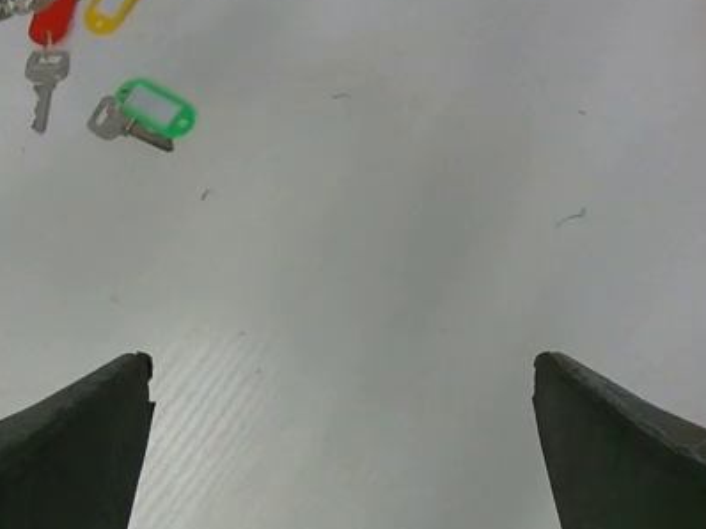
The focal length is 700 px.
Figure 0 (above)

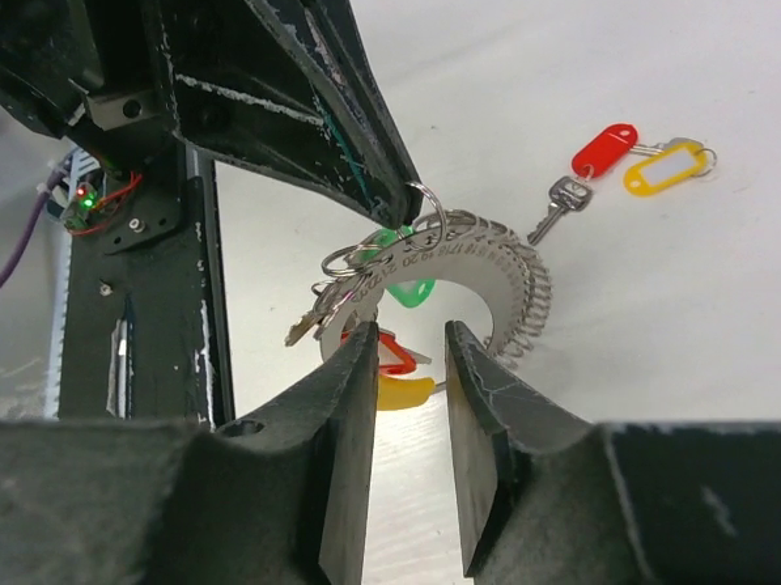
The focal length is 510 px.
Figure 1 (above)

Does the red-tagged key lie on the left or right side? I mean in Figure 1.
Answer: right
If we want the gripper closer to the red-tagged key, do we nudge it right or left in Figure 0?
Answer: left
